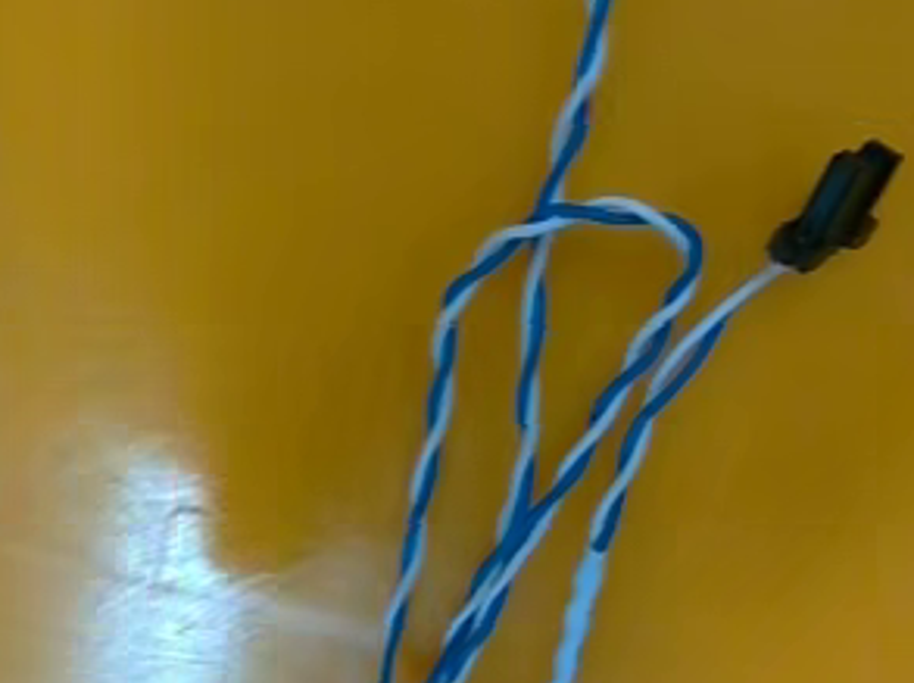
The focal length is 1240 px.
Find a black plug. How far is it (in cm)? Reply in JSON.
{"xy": [846, 194], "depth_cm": 10.9}
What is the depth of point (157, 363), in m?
0.128
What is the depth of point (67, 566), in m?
0.136
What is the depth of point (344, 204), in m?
0.121
